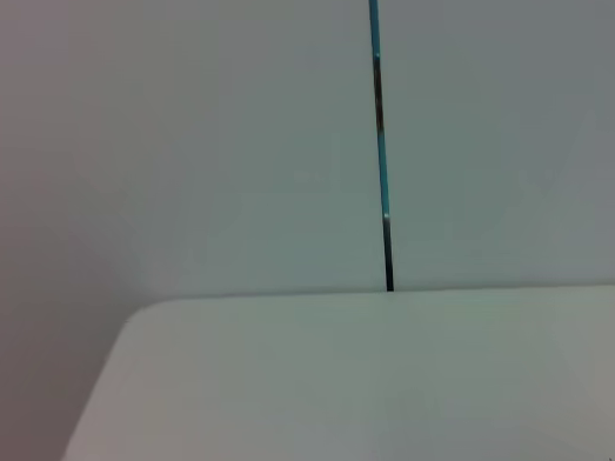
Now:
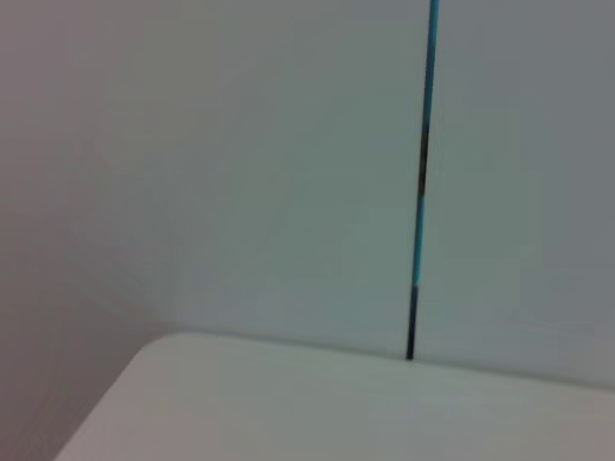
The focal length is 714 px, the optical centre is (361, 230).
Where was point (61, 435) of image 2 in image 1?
[57, 420]
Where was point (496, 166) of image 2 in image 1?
[451, 93]
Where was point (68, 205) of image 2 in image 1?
[24, 194]
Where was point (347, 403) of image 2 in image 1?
[341, 343]
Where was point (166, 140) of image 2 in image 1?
[116, 114]
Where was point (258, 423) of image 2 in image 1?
[259, 377]
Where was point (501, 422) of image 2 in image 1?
[487, 336]
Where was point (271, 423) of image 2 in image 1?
[272, 375]
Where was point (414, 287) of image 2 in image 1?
[385, 221]
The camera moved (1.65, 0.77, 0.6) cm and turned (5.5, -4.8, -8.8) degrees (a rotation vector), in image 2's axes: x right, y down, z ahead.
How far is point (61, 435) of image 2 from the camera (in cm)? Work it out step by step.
Match in image 1: (57, 420)
Lens distortion: small
Without the rotation = (57, 420) rotated by (-5.5, 4.8, 8.8) degrees = (88, 443)
Shift in x = 88 - 61 = 27 px
Pixels from centre = 88 - 361 = -273 px
Depth = (focal length × move right - pixels from centre × move ahead) / shift = (714 × 1.65 - (-273) × 0.6) / 27 = (1178.1 - (-163.8)) / 27 = 1341.9 / 27 = 49.7 cm
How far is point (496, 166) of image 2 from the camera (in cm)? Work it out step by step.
Match in image 1: (451, 93)
Lens distortion: small
Without the rotation = (451, 93) rotated by (-5.5, 4.8, 8.8) degrees = (526, 181)
Shift in x = 526 - 496 = 30 px
Pixels from centre = 526 - 361 = 165 px
Depth = (focal length × move right - pixels from centre × move ahead) / shift = (714 × 1.65 - 165 × 0.6) / 30 = (1178.1 - 99) / 30 = 1079.1 / 30 = 36.0 cm
